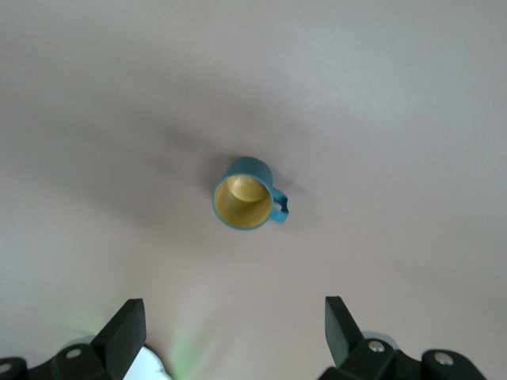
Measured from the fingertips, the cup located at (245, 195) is 12.9 in away.
